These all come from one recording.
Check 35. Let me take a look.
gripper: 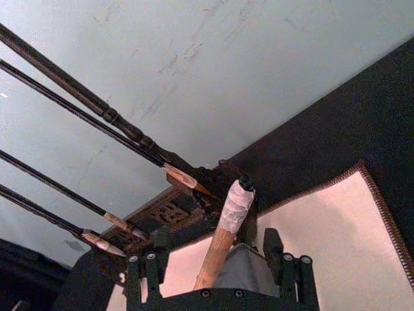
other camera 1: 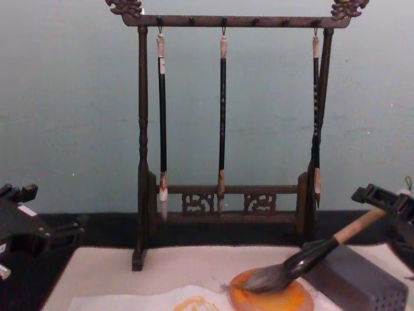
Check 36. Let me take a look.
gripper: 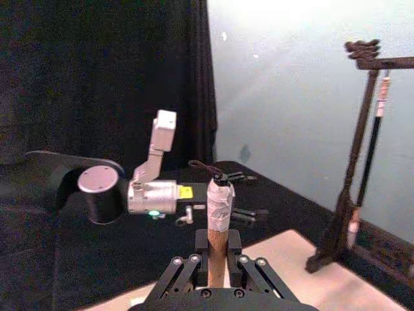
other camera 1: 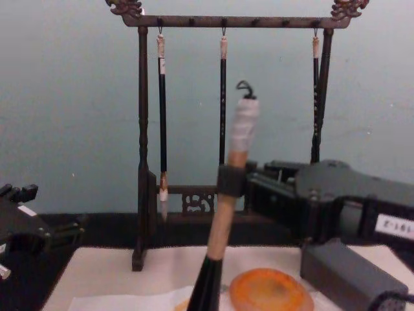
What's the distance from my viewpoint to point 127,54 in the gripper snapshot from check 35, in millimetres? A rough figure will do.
359
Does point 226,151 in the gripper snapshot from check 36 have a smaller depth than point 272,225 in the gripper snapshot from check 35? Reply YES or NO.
NO
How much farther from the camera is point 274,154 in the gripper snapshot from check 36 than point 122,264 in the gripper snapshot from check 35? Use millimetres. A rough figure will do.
361
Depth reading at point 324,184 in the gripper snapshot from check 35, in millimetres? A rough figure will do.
260
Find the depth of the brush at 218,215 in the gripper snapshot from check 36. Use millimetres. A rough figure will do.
135
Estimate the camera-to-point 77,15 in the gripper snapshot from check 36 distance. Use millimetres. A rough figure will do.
825
